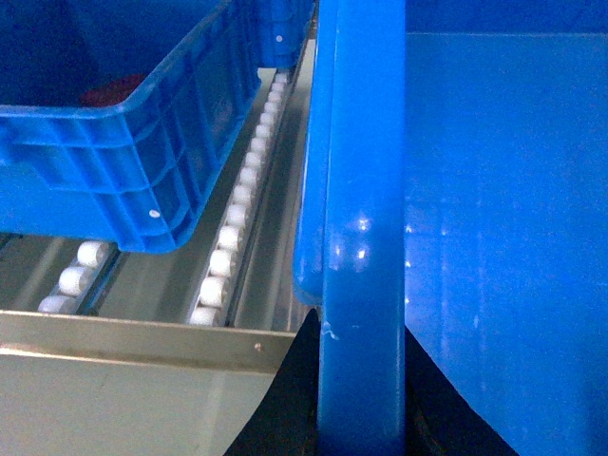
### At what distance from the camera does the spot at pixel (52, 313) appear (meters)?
0.330 m

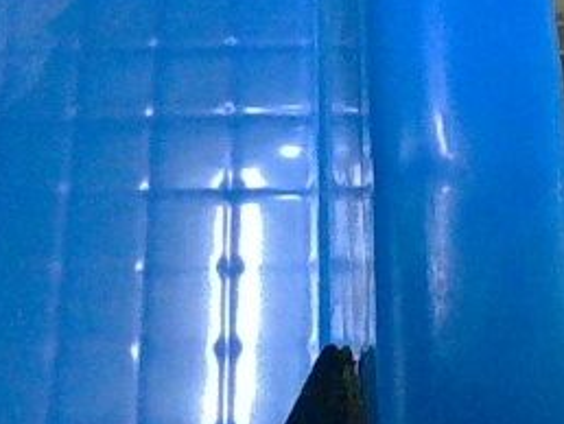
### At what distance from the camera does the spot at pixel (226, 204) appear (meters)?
0.238 m

